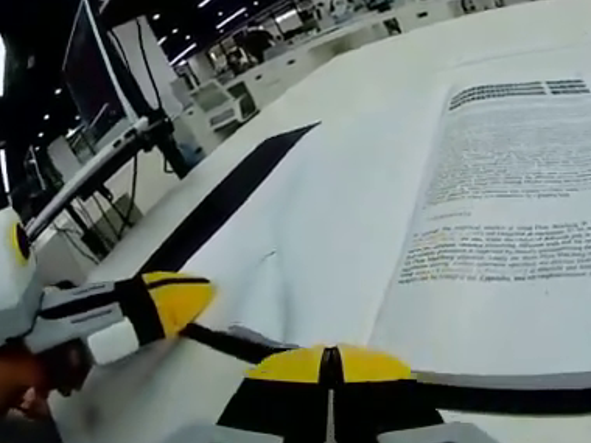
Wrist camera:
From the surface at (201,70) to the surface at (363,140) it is 587.7 centimeters.
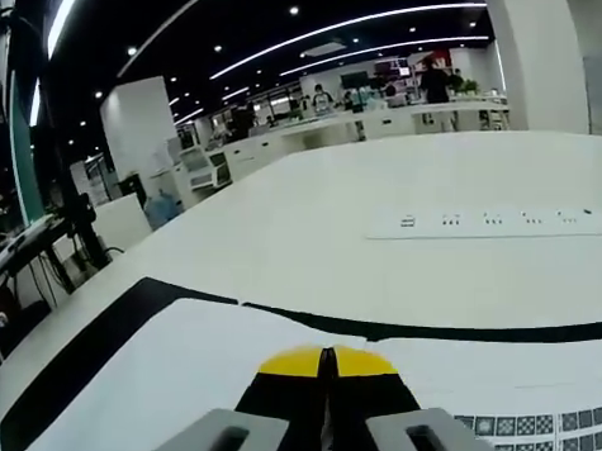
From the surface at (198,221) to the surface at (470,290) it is 43.8 centimeters.
